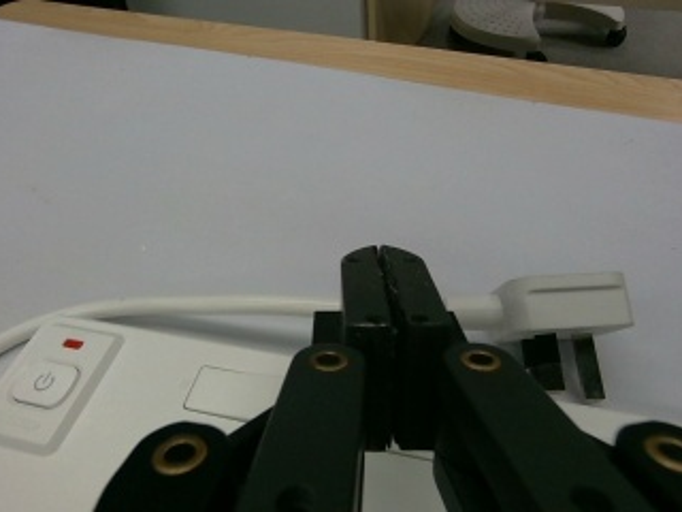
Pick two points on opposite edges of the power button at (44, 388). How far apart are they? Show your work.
Physical size ≈ 1.4 cm
Edges: (40, 407), (50, 361)
Apparent size = √((50 - 40)² + (407 - 361)²) = 47 px
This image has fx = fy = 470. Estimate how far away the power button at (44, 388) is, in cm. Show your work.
Depth = focal length × physical size / apparent size = 470 × 1.4 / 47 = 14.0 cm
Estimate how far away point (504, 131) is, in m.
0.251
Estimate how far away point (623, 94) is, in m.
0.306
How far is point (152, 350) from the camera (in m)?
0.142
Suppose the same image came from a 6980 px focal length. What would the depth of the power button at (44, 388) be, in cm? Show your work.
Depth = focal length × physical size / apparent size = 6980 × 1.4 / 47 = 207.9 cm
